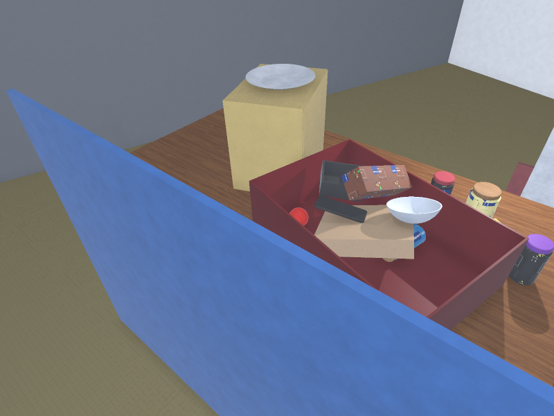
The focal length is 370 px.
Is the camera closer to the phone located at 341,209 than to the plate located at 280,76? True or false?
true
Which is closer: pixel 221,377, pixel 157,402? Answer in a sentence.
Between pixel 157,402 and pixel 221,377, the nearer to the camera turns out to be pixel 221,377.
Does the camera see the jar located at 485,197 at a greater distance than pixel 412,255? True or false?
true
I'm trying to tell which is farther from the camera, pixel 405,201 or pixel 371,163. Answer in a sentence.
In terms of distance to the camera, between pixel 405,201 and pixel 371,163 the larger belongs to pixel 371,163.
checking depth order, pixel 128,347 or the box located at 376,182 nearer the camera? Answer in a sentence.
When pixel 128,347 and the box located at 376,182 are compared by distance to the camera, the closer is the box located at 376,182.
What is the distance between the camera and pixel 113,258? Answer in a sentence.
The depth of pixel 113,258 is 1.35 m.
